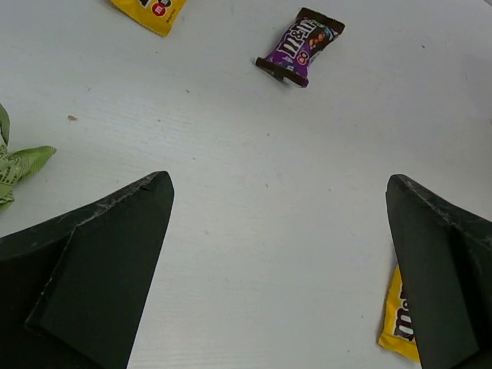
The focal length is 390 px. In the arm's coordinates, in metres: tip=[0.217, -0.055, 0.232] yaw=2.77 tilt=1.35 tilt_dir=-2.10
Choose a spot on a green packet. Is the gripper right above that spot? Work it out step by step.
Green packet: at (2, 169)
Spot straight below the gripper: (131, 247)
Offset right in the image ≈ -0.098 m
Offset up in the image ≈ 0.039 m
Image right, in the arm's axes = (cos(yaw), sin(yaw)) = (cos(2.77), sin(2.77)) = (-0.932, 0.363)
Image up, in the arm's axes = (-sin(yaw), cos(yaw)) = (-0.363, -0.932)
Move = offset right × image right + offset up × image up = -0.098 × (-0.932, 0.363) + 0.039 × (-0.363, -0.932) = (0.077, -0.072) m
Goal = tip + move = (0.217, -0.055) + (0.077, -0.072) = (0.294, -0.127) m
Length of the move = √(0.077² + (-0.072)²) = 0.105 m
Lined up (within 0.02 m)? 0.105 ≥ 0.02, so no
